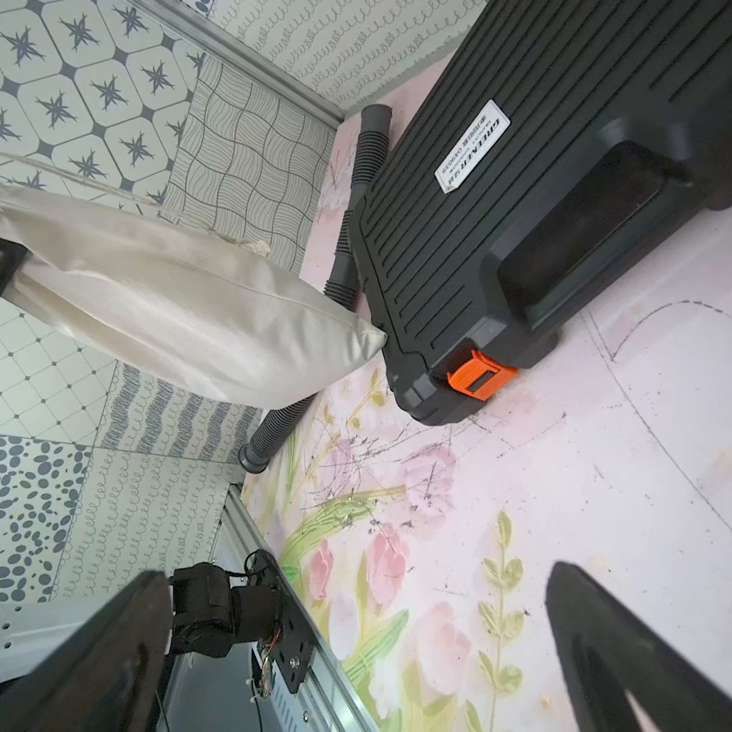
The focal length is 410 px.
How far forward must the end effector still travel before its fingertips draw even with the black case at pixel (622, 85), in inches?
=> About 8.9 inches
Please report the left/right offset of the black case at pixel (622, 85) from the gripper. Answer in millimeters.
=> Right: 159 millimeters
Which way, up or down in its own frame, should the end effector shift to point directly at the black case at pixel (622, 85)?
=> Up
